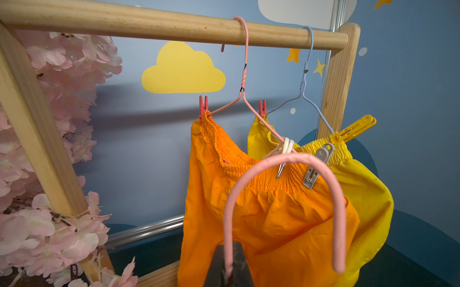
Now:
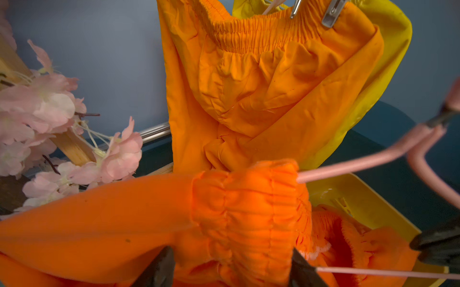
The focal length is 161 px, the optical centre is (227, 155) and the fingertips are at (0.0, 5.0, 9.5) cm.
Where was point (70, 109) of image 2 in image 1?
[94, 244]
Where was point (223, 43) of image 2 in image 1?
[230, 176]
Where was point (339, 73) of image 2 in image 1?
[324, 228]
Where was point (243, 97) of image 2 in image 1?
[248, 216]
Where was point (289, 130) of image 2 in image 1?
[290, 262]
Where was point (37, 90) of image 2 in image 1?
[77, 233]
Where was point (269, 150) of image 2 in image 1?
[273, 274]
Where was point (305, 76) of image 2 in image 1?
[296, 217]
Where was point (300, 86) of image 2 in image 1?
[295, 222]
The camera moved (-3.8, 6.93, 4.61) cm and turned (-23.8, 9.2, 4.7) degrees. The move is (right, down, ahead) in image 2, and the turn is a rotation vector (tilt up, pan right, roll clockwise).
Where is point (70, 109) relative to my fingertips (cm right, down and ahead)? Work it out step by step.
Same point in image 1: (94, 244)
Lens distortion: small, but non-square pixels can throw off triangulation
Depth ~ 13.8 cm
Right of the camera = (x - centre x) * depth / focal length = (70 - 227) * 13.8 / 161 = -13.5 cm
Down from the camera = (y - centre y) * depth / focal length = (109 - 155) * 13.8 / 161 = -3.9 cm
Offset = (right, down, depth) - fingertips = (-13.5, -3.9, 13.8) - (0.0, 5.0, 9.5) = (-13.5, -8.9, 4.3) cm
Between the fingers? no
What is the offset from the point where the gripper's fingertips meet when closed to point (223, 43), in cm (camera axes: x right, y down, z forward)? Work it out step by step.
Same point in image 1: (230, 176)
Lens distortion: small, but non-square pixels can throw off triangulation
Depth ~ 23.9 cm
Right of the camera ~ -0.5 cm
Down from the camera ~ -15.7 cm
Offset = (right, down, depth) - fingertips = (-0.5, -15.7, 23.9) - (0.0, 5.0, 9.5) = (-0.5, -20.7, 14.4) cm
Between the fingers? no
